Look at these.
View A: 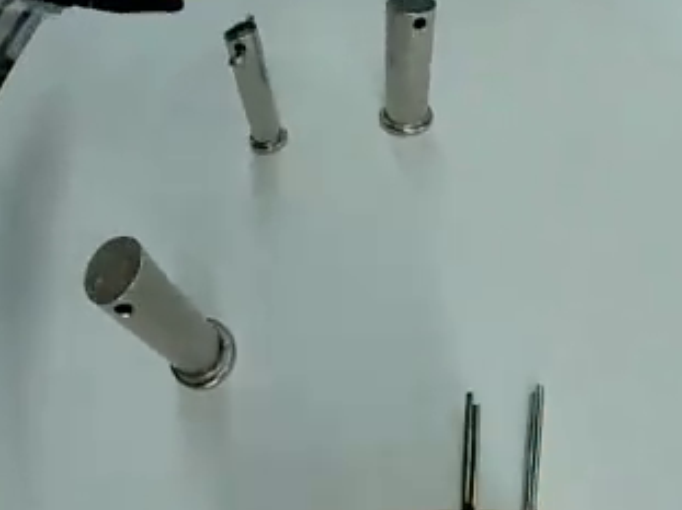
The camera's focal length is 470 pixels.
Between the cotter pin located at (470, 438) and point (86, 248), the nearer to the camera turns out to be the cotter pin located at (470, 438).
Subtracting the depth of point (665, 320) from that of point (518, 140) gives 5.5 centimeters.
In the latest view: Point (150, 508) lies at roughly 13.8 centimeters from the camera.
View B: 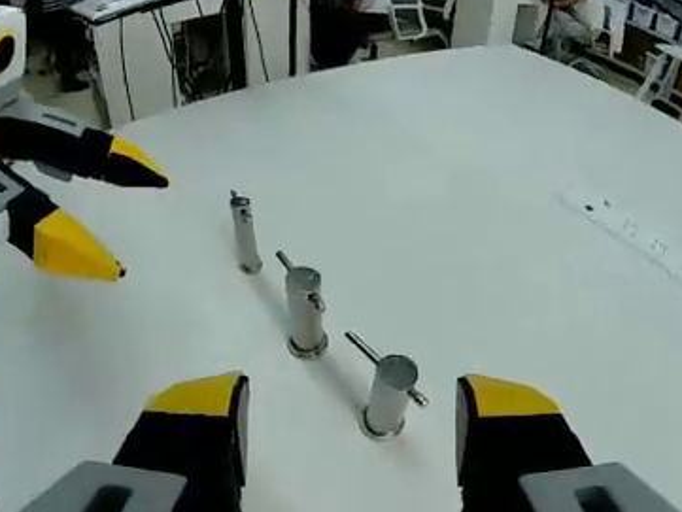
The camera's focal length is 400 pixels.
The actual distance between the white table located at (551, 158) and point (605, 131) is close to 20.0 centimeters.
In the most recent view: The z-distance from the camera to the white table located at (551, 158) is 45.4 centimeters.
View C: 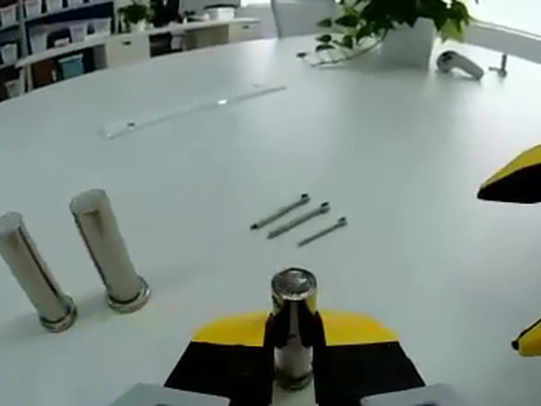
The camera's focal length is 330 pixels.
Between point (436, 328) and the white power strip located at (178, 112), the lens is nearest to point (436, 328).
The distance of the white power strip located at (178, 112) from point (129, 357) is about 35.1 centimeters.
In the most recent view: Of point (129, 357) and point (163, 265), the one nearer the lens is point (129, 357).
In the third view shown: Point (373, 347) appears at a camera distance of 8.0 centimeters.
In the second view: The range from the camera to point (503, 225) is 35.4 centimeters.
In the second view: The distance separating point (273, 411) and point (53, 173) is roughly 21.3 centimeters.
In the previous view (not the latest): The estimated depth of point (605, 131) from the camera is 53.4 centimeters.
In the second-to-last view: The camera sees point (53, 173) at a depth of 21.8 centimeters.
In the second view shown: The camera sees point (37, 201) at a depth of 12.8 centimeters.
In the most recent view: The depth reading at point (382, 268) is 17.9 centimeters.
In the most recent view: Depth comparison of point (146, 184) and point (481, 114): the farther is point (481, 114).
